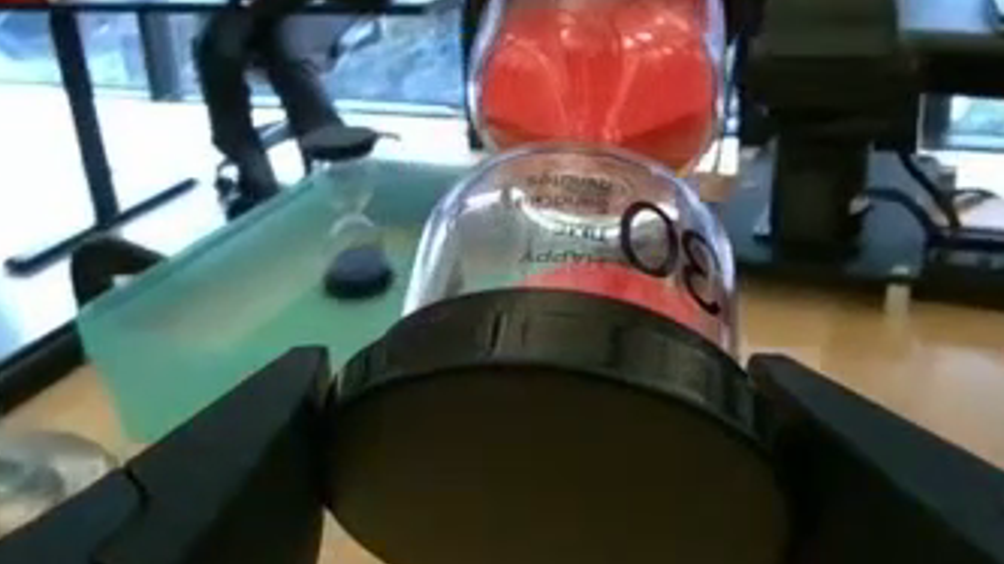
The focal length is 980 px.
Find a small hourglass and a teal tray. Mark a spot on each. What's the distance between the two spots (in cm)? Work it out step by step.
Small hourglass: at (357, 278), depth: about 61.6 cm
Teal tray: at (230, 275), depth: about 58.9 cm
Offset in the image plane: about 7.4 cm
Depth offset = 61.6 - 58.9 = 2.7 cm
Straight-line distance = sqrt(offset in the image plane^2 + depth offset^2) = sqrt(7.4^2 + 2.7^2) = 7.9 cm
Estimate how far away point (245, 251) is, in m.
0.598
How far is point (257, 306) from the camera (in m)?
0.604
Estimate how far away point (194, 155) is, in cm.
350.9
